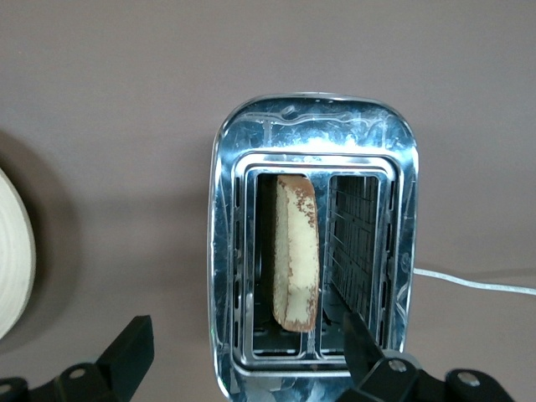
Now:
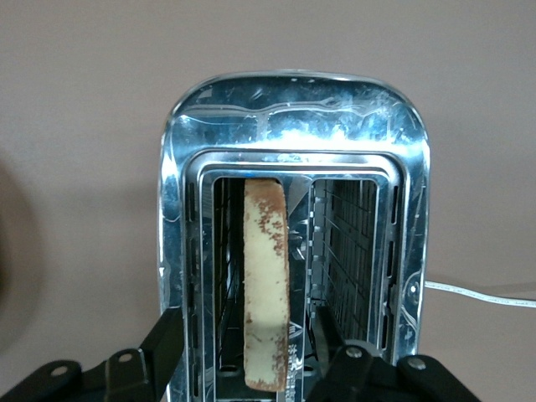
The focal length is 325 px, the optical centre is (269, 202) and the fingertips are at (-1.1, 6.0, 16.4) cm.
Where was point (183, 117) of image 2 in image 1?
[234, 127]
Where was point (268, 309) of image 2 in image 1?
[305, 265]
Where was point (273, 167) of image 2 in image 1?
[300, 166]
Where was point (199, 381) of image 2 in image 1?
[239, 335]
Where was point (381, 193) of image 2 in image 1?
[382, 185]
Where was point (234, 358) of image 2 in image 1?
[261, 323]
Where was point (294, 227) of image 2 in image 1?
[318, 210]
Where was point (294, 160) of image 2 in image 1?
[316, 160]
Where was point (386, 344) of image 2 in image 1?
[385, 304]
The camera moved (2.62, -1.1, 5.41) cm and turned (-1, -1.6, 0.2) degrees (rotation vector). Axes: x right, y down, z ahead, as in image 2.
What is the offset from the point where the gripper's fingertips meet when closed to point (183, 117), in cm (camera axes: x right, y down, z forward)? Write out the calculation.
Match in image 1: (234, 127)
Lens distortion: small
With the camera's turn undone = (234, 127) rotated by (1, 1.6, -0.2) degrees = (243, 121)
Parallax in x = 243 - 183 = 60 px
Pixels from centre = 243 - 269 = -26 px
Depth = (focal length * move right - pixels from centre * move ahead) / parallax = (325 * 2.62 - (-26) * 5.41) / 60 = (851.5 - (-140.66)) / 60 = 992.16 / 60 = 16.5 cm
Right of the camera = (x - centre x) * depth / focal length = (183 - 269) * 16.5 / 325 = -4.4 cm
Down from the camera = (y - centre y) * depth / focal length = (117 - 202) * 16.5 / 325 = -4.3 cm
Offset = (right, down, depth) - fingertips = (-4.4, -4.3, 16.5) - (-1.1, 6.0, 16.4) = (-3.3, -10.3, 0.1) cm
If I closed now, would that point be between the fingertips? no
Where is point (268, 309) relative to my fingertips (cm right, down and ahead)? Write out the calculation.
Match in image 1: (305, 265)
Lens distortion: small
With the camera's turn undone = (305, 265) rotated by (1, 1.6, -0.2) degrees = (314, 259)
Parallax in y = 259 - 309 = -50 px
Pixels from centre = 259 - 202 = 57 px
Depth = (focal length * move down - pixels from centre * move ahead) / parallax = (325 * (-1.1) - 57 * 5.41) / (-50) = (-357.5 - 308.37) / (-50) = -665.87 / (-50) = 13.3 cm
Right of the camera = (x - centre x) * depth / focal length = (268 - 269) * 13.3 / 325 = 0.0 cm
Down from the camera = (y - centre y) * depth / focal length = (309 - 202) * 13.3 / 325 = 4.4 cm
Offset = (right, down, depth) - fingertips = (0.0, 4.4, 13.3) - (-1.1, 6.0, 16.4) = (1.1, -1.6, -3.1) cm
If I closed now, would that point be between the fingertips? no
